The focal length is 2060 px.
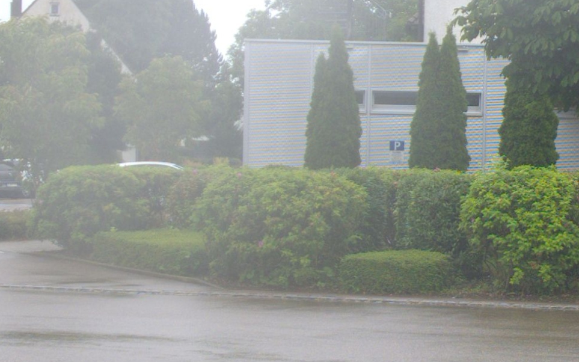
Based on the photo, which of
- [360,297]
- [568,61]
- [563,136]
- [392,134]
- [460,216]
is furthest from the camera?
[392,134]

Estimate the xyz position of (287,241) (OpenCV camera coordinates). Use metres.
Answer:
(-0.03, 0.83, 28.60)

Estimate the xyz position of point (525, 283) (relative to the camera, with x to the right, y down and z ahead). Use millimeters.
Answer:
(3190, 1375, 27713)

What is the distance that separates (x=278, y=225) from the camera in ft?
95.3

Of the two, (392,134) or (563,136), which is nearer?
(563,136)

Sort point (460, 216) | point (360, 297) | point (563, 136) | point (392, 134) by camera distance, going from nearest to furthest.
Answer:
point (360, 297)
point (460, 216)
point (563, 136)
point (392, 134)

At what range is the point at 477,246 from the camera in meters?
29.4

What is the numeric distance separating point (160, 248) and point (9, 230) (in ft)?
25.0

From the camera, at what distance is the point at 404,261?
1101 inches

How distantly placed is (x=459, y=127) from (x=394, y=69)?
3.30 metres

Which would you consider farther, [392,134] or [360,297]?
[392,134]

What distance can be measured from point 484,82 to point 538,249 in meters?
15.8

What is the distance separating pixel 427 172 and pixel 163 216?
15.0 feet

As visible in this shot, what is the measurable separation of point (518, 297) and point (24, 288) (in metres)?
6.85

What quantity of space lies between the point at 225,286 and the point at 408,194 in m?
6.24

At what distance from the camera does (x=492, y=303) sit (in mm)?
26366

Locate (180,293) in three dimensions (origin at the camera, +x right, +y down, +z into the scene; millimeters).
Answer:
(-1483, 1520, 28093)

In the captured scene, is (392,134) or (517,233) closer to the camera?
(517,233)

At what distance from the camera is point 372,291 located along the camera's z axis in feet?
92.3

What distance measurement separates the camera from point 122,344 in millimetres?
19319

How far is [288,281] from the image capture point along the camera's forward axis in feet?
94.8

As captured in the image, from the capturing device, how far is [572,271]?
1072 inches

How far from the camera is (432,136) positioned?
131 feet
